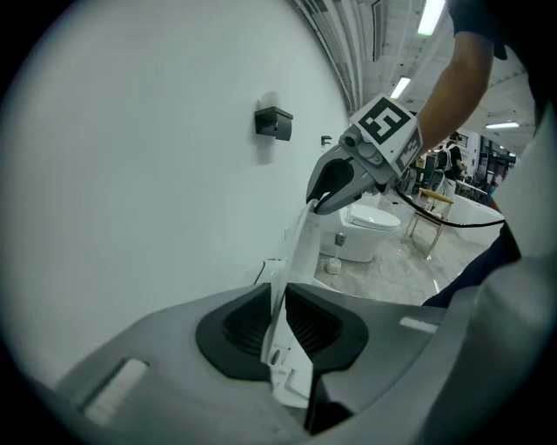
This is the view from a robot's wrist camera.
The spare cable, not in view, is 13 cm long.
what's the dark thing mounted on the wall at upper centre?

It's a black toilet paper holder.

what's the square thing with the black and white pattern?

a fiducial marker

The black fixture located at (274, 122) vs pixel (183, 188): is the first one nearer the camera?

no

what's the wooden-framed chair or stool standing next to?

the toilet

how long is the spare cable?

The spare cable is 13 cm long.

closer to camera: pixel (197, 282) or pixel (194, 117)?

pixel (194, 117)

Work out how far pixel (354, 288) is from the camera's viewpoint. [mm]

868 millimeters

